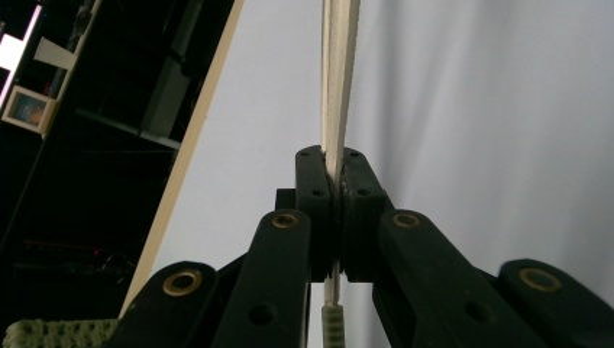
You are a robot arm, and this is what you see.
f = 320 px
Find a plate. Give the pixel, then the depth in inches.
The camera can't see the plate from here.

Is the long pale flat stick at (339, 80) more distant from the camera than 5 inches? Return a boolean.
False

